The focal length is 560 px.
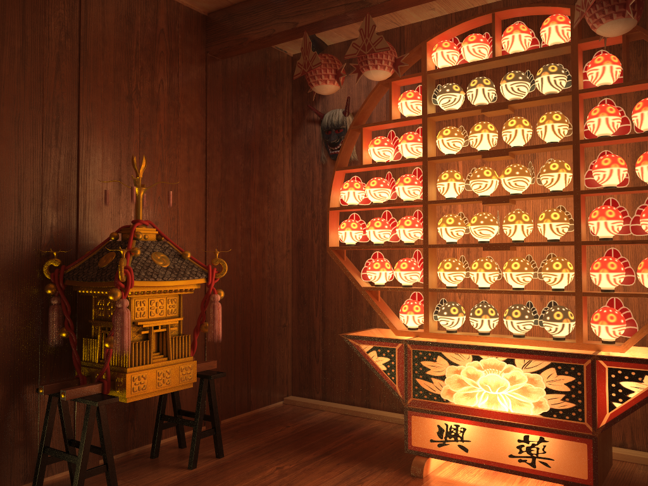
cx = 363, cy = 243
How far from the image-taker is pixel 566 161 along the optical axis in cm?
307

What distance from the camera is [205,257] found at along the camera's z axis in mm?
3399

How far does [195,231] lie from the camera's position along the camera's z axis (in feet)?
11.0

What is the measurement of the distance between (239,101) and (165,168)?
0.78m

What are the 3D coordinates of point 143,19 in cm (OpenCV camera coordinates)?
(-120, -123, 307)

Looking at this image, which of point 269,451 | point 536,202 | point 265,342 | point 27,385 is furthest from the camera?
point 265,342

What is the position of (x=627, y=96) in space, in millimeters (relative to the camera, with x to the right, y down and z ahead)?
(1375, -762, 2910)

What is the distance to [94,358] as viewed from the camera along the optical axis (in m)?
2.53

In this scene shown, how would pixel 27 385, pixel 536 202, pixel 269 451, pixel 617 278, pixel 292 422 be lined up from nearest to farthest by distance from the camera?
1. pixel 617 278
2. pixel 27 385
3. pixel 269 451
4. pixel 536 202
5. pixel 292 422

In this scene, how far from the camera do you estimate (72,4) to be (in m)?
2.73

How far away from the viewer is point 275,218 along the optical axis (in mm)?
3946

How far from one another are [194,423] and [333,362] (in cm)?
128

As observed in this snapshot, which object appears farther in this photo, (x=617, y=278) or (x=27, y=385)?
(x=27, y=385)

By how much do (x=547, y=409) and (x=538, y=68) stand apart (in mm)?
1883

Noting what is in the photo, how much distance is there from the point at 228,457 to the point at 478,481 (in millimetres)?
1255

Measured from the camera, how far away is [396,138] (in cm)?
304

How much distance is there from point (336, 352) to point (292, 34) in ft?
6.77

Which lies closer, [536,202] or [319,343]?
[536,202]

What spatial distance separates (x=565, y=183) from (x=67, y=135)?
7.70 ft

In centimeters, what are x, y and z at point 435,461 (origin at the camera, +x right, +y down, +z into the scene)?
(35, 105, 269)

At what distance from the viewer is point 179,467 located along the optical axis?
2.72 meters

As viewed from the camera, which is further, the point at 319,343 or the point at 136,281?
the point at 319,343

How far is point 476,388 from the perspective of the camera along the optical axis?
2.52 metres
